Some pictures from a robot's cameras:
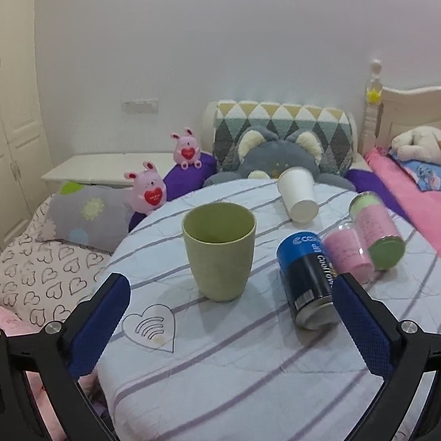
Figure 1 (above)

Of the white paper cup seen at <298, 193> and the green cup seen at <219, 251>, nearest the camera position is the green cup.
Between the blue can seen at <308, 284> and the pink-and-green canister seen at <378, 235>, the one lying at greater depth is the pink-and-green canister.
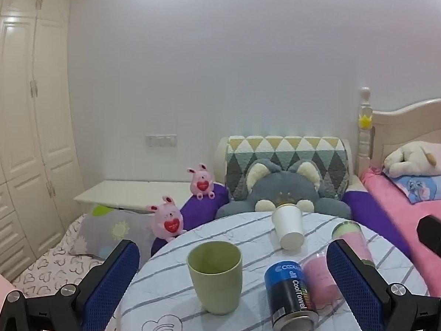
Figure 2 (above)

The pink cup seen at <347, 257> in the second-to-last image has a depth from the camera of 28.0 cm.
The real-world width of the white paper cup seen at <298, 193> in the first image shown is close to 5.9 cm.
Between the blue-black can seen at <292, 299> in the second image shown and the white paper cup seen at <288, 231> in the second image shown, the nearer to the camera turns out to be the blue-black can.
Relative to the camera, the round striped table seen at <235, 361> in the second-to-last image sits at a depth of 21.5 cm.
